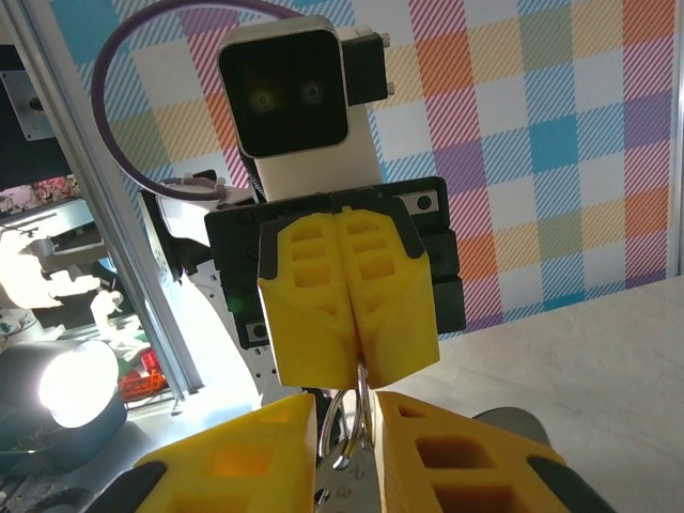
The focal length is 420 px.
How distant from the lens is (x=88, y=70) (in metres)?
0.64

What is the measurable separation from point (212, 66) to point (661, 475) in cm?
78.9

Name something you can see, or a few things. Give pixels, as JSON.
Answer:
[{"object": "keyring", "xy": [356, 422]}]

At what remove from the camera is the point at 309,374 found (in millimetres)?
112

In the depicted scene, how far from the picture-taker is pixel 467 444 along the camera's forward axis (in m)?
0.07

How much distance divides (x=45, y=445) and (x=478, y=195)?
80.9 cm

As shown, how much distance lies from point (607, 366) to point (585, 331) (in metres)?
0.10

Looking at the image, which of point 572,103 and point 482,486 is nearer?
point 482,486

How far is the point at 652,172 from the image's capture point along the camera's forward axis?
0.78m

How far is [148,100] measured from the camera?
2.168 ft

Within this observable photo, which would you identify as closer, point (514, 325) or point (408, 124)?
point (408, 124)

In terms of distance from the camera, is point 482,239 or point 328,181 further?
point 482,239

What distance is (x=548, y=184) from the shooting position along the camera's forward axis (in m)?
0.76

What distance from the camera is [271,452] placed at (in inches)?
2.74

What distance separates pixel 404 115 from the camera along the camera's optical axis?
2.289 feet

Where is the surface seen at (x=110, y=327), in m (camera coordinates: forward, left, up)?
(1.159, 0.629, -0.193)

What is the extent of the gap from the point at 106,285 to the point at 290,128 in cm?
116.5

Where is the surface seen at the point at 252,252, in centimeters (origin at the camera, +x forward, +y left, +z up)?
(17.0, 3.4, 0.2)
